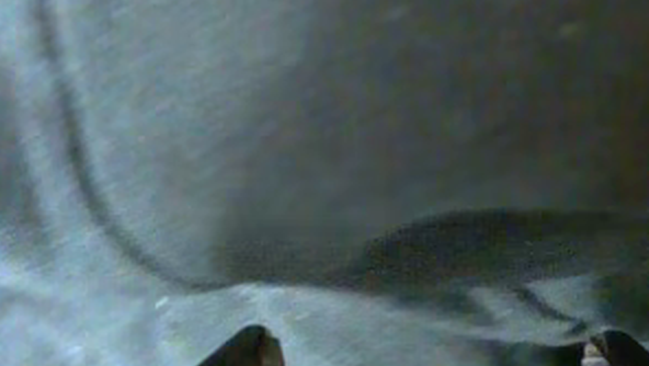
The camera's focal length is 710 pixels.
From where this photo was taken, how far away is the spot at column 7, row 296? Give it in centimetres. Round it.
Its depth is about 17 centimetres.
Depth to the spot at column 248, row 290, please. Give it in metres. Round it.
Looks like 0.14 metres.
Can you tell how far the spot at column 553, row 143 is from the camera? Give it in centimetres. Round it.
It's about 10 centimetres away.
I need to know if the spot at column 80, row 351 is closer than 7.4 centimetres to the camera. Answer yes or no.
no
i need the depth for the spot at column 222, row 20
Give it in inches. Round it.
It's 4 inches away.
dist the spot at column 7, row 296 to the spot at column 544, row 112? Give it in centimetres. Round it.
approx 13 centimetres
